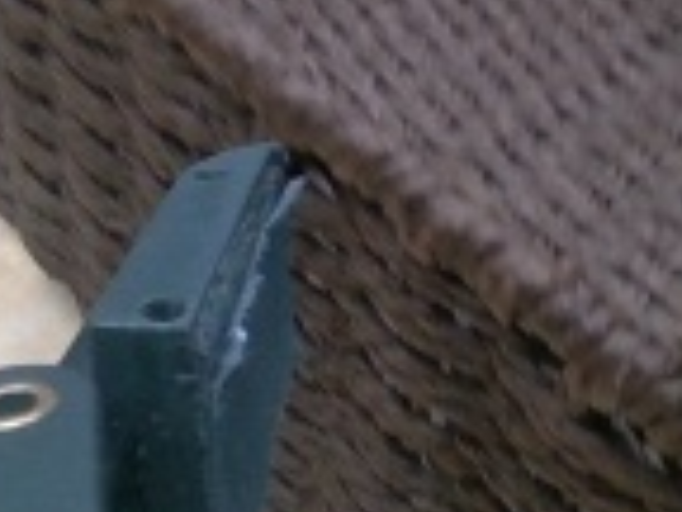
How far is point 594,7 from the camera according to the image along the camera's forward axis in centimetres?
31.8

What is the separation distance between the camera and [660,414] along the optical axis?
0.305 ft

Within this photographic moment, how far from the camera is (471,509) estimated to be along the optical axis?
157 millimetres

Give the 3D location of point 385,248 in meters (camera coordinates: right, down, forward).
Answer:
(0.006, -0.001, 0.130)

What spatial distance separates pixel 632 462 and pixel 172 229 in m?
0.051

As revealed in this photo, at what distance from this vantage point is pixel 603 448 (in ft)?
0.366

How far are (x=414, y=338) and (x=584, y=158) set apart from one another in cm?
15.7

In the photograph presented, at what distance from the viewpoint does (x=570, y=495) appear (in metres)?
0.136

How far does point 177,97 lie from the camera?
160mm

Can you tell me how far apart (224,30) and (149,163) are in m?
0.053

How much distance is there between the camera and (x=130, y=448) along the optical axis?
0.074 metres

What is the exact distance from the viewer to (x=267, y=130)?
0.435 ft

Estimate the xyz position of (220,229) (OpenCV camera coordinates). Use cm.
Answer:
(-1.0, -0.2, 8.5)

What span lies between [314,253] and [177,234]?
59 millimetres

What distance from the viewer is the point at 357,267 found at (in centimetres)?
13.4

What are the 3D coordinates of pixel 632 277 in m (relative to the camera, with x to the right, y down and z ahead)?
(0.074, 0.005, 0.256)
